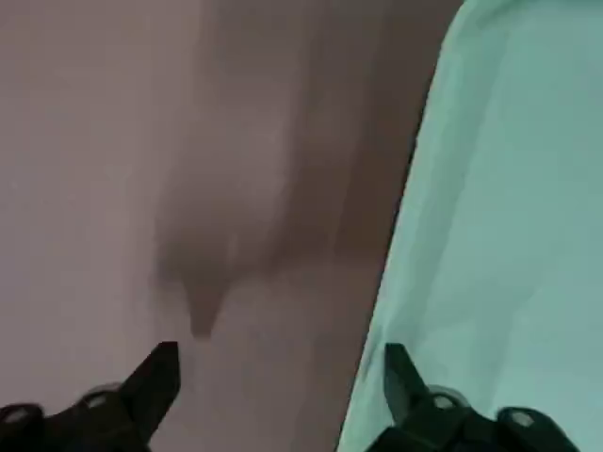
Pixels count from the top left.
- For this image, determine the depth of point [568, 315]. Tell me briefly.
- I'd say 5.5 inches.
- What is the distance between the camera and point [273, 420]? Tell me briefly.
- The camera is 6.6 inches from point [273, 420].
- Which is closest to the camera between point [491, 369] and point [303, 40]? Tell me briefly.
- That would be point [303, 40].
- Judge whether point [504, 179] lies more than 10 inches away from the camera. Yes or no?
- No
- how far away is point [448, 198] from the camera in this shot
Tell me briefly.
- 5.2 inches from the camera.
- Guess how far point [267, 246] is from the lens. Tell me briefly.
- It's 5.8 inches away.
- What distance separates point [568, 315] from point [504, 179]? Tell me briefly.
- roughly 2.4 inches
